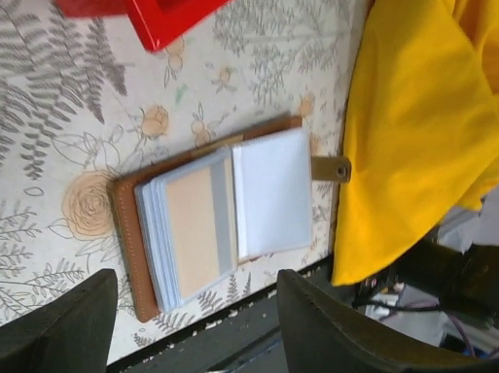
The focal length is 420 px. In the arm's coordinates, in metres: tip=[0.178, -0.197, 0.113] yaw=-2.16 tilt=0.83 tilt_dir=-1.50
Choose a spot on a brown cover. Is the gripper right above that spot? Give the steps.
Brown cover: at (124, 195)
Going straight down, the gripper lands at: (72, 195)
Offset right in the image ≈ 0.028 m
Offset up in the image ≈ -0.006 m
Image right, in the arm's axes = (cos(yaw), sin(yaw)) = (cos(-2.16), sin(-2.16)) = (-0.556, -0.831)
Image up, in the arm's axes = (-sin(yaw), cos(yaw)) = (0.831, -0.556)
Move = offset right * image right + offset up * image up = 0.028 * (-0.556, -0.831) + (-0.006) * (0.831, -0.556) = (-0.021, -0.020) m
Goal = tip + move = (0.178, -0.197) + (-0.021, -0.020) = (0.157, -0.217) m
Distance to move = sqrt((-0.021)^2 + (-0.020)^2) = 0.029 m
Lined up (within 0.02 m)? 0.029 >= 0.02, so no
